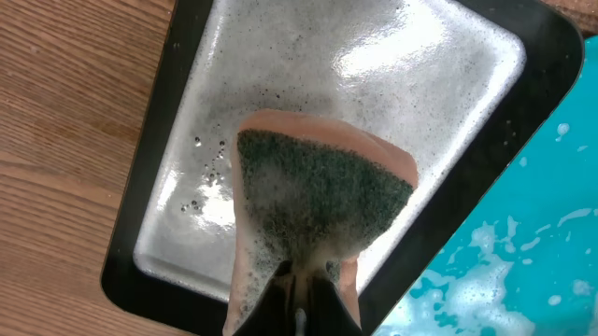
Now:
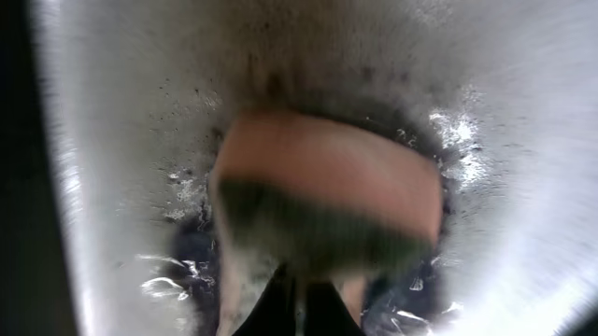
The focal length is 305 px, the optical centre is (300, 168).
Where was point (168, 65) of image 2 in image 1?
[263, 33]
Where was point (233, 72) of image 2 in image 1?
[291, 41]
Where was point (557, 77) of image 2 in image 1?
[418, 66]
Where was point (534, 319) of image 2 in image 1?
[413, 198]
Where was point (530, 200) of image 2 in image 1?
[409, 124]
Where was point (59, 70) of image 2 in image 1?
[213, 25]
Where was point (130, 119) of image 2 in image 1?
[237, 54]
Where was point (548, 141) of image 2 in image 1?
[416, 95]
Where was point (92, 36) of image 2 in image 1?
[234, 14]
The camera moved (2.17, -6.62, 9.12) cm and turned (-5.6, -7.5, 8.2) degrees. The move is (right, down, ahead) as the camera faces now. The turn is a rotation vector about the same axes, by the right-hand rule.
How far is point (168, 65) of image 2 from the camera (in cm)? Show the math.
Same point in image 1: (263, 33)
Lens distortion: small
Corrected for the turn = (263, 33) rotated by (5.6, 7.5, -8.2) degrees = (280, 2)
Parallax in x = 280 − 168 = 112 px
Pixels from centre = 280 − 300 = -20 px
Depth = (focal length × move right − pixels from centre × move ahead) / parallax = (305 × 2.17 − (-20) × 9.12) / 112 = (661.85 − (-182.4)) / 112 = 844.25 / 112 = 7.5 cm
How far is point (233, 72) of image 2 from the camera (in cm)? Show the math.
Same point in image 1: (291, 41)
Lens distortion: small
Corrected for the turn = (291, 41) rotated by (5.6, 7.5, -8.2) degrees = (310, 4)
Parallax in x = 310 − 233 = 77 px
Pixels from centre = 310 − 300 = 10 px
Depth = (focal length × move right − pixels from centre × move ahead) / parallax = (305 × 2.17 − 10 × 9.12) / 77 = (661.85 − 91.2) / 77 = 570.65 / 77 = 7.4 cm
